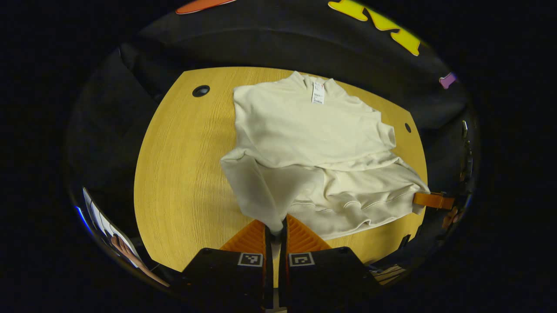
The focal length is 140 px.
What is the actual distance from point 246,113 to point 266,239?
26.2 centimetres

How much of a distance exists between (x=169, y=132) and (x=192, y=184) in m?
0.159

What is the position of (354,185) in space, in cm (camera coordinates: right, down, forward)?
(16.2, 6.4, 25.7)

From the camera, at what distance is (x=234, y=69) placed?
326mm

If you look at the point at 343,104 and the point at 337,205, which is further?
the point at 343,104

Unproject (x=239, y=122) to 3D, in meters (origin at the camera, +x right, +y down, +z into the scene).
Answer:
(-0.077, -0.084, 0.266)

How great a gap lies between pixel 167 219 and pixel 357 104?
59.6cm

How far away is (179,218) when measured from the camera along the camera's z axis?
0.656 ft

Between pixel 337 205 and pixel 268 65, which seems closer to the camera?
pixel 337 205

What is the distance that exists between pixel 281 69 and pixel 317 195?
416 millimetres

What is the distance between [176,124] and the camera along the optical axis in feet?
0.844

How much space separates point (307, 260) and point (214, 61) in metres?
0.560

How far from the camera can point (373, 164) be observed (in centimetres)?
28.7

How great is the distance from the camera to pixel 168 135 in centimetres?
24.7

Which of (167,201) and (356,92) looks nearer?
(167,201)

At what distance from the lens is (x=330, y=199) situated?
0.245 metres

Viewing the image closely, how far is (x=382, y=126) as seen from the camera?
0.330 m

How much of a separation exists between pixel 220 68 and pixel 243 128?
0.283 meters

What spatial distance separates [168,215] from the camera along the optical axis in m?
0.196

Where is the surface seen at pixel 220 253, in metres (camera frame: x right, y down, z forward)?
(-0.038, 0.072, 0.066)

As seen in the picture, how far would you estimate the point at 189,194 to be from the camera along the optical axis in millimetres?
220
